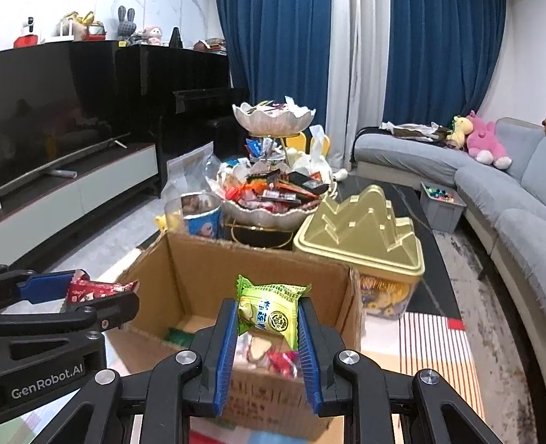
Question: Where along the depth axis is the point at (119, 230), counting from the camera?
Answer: 1.40 m

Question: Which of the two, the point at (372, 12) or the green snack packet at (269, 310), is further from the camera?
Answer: The point at (372, 12)

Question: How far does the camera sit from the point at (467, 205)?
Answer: 1.33 m

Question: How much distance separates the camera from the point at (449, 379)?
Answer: 0.28 m

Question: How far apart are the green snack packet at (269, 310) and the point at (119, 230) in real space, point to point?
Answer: 1.56 m

